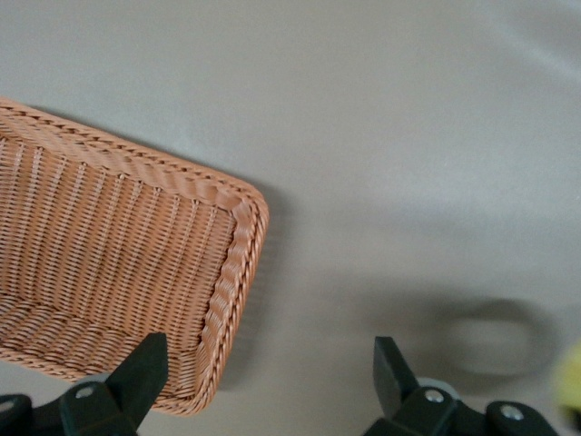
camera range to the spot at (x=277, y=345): 41.0 cm
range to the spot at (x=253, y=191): 33.3 cm
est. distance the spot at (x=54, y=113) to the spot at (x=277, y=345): 35.9 cm
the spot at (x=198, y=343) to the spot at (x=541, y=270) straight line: 40.7 cm
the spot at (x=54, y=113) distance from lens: 38.3 cm
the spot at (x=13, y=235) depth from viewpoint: 39.0 cm
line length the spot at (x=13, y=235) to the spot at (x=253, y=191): 28.6 cm
